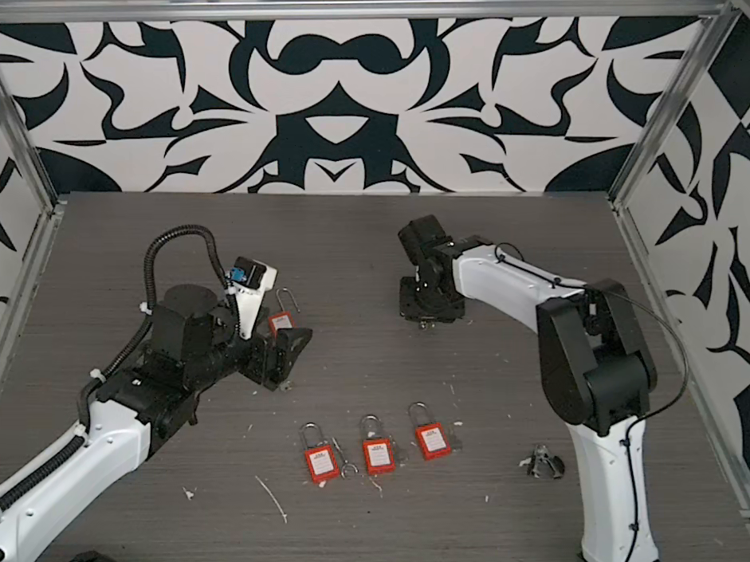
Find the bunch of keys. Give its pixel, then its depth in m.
(556, 465), 0.868 m
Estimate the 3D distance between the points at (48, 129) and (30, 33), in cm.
19.8
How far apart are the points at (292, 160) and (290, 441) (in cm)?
56.8
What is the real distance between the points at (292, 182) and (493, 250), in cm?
60.2
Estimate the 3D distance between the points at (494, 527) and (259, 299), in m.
0.47
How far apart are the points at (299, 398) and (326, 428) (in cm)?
6.6
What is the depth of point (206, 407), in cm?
74.7
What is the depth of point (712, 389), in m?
1.02
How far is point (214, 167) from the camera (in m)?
1.24
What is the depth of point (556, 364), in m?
0.60
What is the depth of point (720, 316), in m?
0.98
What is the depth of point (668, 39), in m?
1.02
